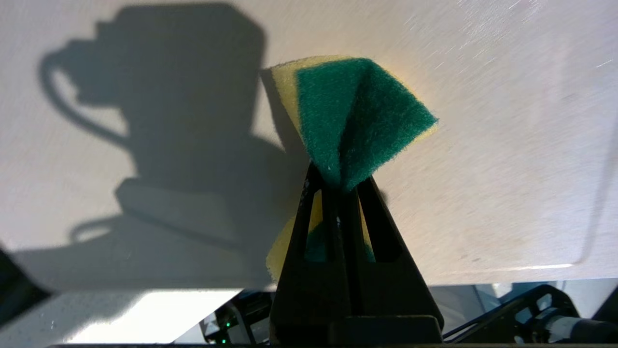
Measured in 3D, the distance from point (45, 298) to point (62, 296) is 1 cm.
Point (62, 296) has a depth from the camera of 27 cm.
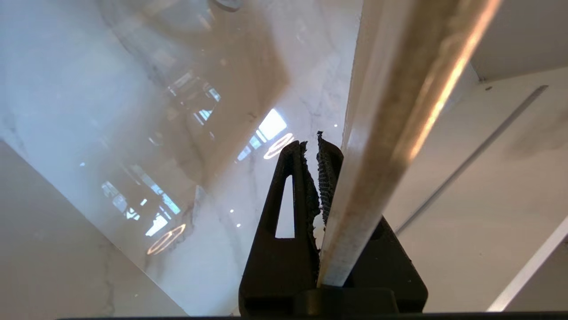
Measured in 3D, the distance from point (321, 82) to point (338, 125) is 6 cm.
Point (487, 250) has a depth from the camera of 21 cm.
